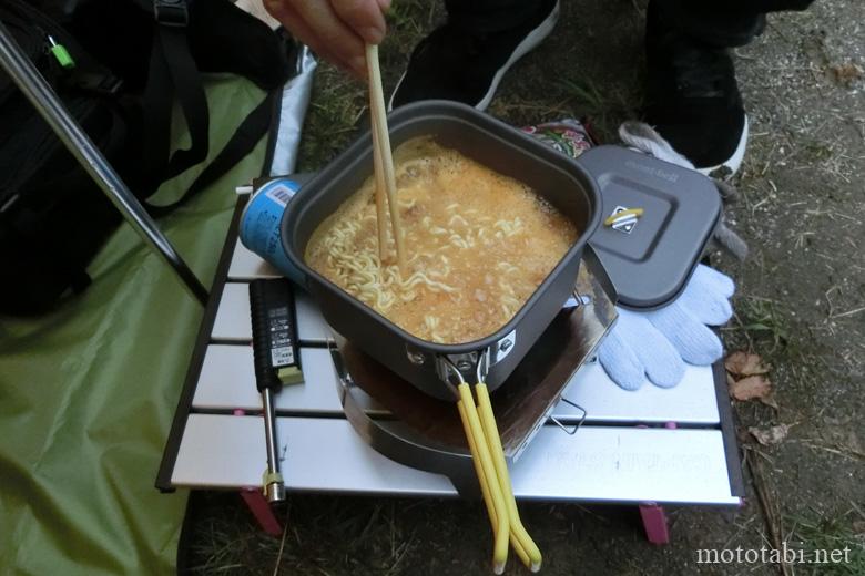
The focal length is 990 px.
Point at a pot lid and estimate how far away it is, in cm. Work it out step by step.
Pixel: (650, 223)
Edge pixels: (637, 152), (663, 305)
Size in the image = sqrt((663 - 637)^2 + (305 - 152)^2) = 155 px
Actual size: about 11.4 cm
Depth = focal length * actual size / size in the image = 990 * 11.4 / 155 = 72.8 cm
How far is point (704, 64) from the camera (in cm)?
84.5
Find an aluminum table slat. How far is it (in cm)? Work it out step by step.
Pixel: (531, 476)
Edge pixels: (181, 454), (726, 472)
Size in the image = sqrt((726 - 181)^2 + (472 - 454)^2) = 545 px
Actual size: about 35.7 cm
Depth = focal length * actual size / size in the image = 990 * 35.7 / 545 = 64.8 cm
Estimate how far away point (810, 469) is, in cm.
73.5
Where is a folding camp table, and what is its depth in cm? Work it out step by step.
Pixel: (338, 460)
Edge pixels: (183, 398), (738, 464)
Size in the image = sqrt((738 - 183)^2 + (464 - 398)^2) = 559 px
Actual size: about 37.2 cm
Depth = focal length * actual size / size in the image = 990 * 37.2 / 559 = 65.9 cm
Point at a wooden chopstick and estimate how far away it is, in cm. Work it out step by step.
Pixel: (384, 155)
Edge pixels: (370, 44), (402, 273)
Size in the image = sqrt((402 - 370)^2 + (273 - 44)^2) = 231 px
Actual size: about 12.3 cm
Depth = focal length * actual size / size in the image = 990 * 12.3 / 231 = 52.7 cm
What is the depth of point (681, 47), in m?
0.850
